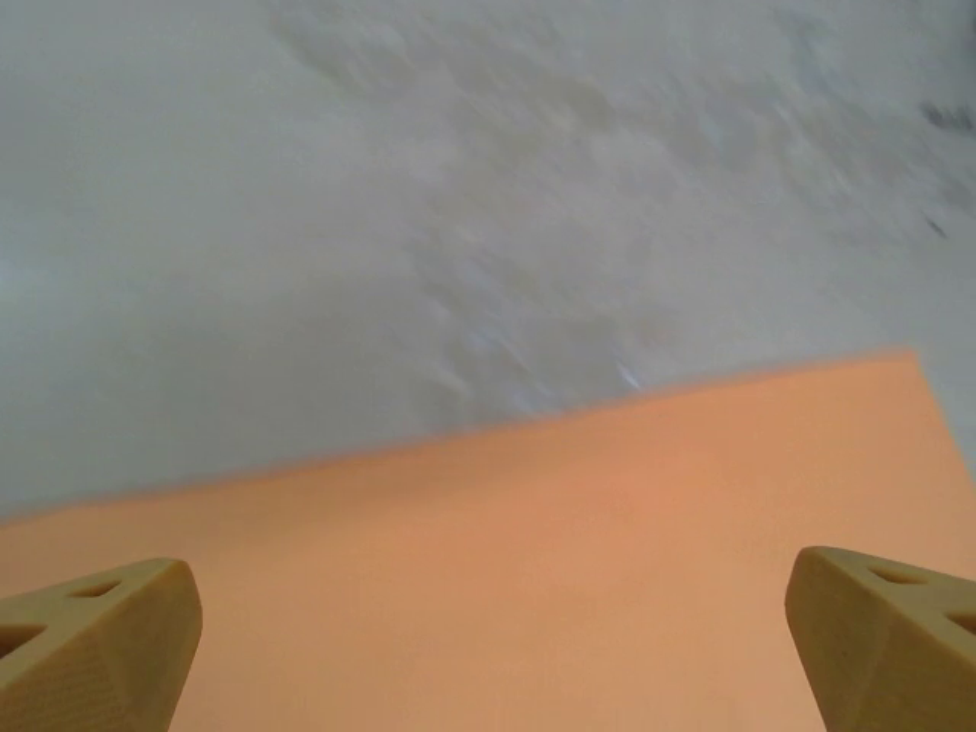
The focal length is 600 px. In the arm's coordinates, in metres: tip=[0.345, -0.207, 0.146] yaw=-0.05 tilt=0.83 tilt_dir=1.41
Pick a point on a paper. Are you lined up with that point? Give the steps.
Paper: pixel (580, 566)
Going straight down, the gripper lands at: (442, 585)
Offset right in the picture: about 0.052 m
Offset up in the picture: about 0.008 m
Picture right, in the arm's axes = (cos(yaw), sin(yaw)) = (cos(-0.05), sin(-0.05)) = (0.999, -0.050)
Picture up, in the arm's axes = (-sin(yaw), cos(yaw)) = (0.050, 0.999)
Move = offset right * picture right + offset up * picture up = 0.052 * (0.999, -0.050) + 0.008 * (0.050, 0.999) = (0.052, 0.005) m
Goal = tip + move = (0.345, -0.207) + (0.052, 0.005) = (0.397, -0.202) m
Length of the move = sqrt(0.052^2 + 0.005^2) = 0.052 m
Lined up (within 0.02 m)? 0.052 >= 0.02, so no
